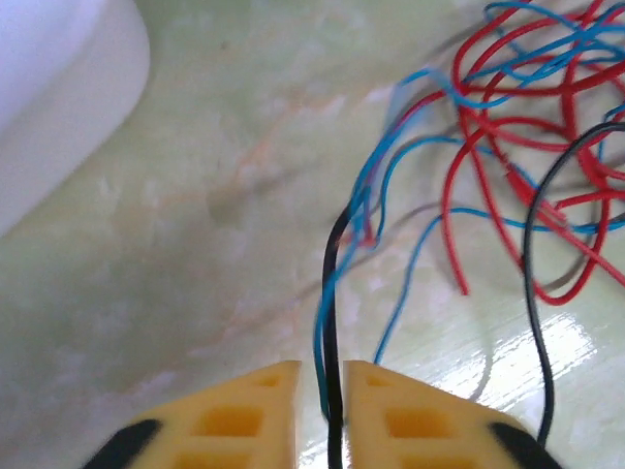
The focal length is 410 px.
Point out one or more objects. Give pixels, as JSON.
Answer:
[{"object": "blue cable", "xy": [418, 141]}, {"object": "red cable", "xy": [566, 74]}, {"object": "black cable", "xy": [332, 338]}]

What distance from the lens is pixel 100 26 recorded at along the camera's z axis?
110 millimetres

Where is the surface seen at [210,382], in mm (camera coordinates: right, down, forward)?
(-40, 59, 161)

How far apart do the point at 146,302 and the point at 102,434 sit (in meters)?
0.053

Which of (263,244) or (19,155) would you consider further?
(263,244)

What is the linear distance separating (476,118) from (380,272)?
7.6cm

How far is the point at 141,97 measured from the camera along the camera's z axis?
170 millimetres

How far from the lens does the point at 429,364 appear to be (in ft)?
0.541

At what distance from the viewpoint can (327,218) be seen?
16.9 centimetres

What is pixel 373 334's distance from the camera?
165 mm

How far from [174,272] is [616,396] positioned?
0.621 ft

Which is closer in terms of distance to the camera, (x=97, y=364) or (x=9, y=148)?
(x=9, y=148)

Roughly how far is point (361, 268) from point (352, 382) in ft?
0.299

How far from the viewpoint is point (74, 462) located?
157 mm

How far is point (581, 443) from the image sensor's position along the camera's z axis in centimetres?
16.4

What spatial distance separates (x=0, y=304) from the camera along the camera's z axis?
0.161m

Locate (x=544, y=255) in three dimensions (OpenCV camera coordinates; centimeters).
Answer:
(9.9, 0.9, 17.0)
